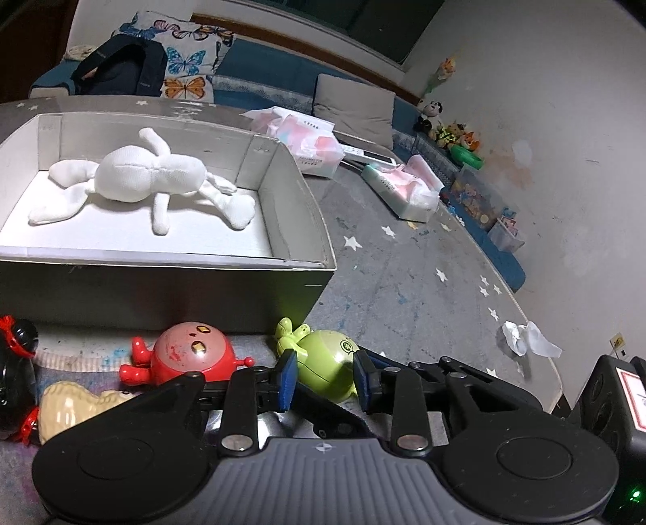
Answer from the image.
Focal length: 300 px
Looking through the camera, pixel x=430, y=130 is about 209.3 cm away.
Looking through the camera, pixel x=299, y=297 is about 19.5 cm away.
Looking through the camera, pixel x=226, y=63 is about 131.1 cm away.
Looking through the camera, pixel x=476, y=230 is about 162.1 cm away.
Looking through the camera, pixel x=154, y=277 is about 13.7 cm away.
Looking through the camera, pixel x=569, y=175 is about 135.0 cm away.
